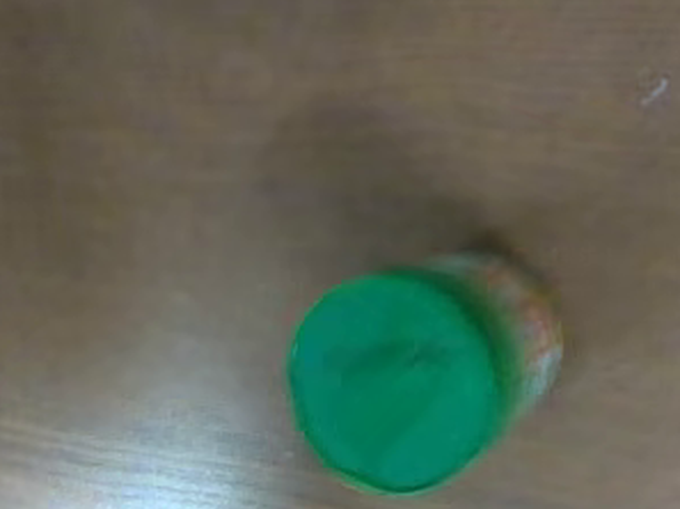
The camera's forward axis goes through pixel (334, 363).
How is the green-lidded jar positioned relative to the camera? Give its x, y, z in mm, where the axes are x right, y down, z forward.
26, -6, 205
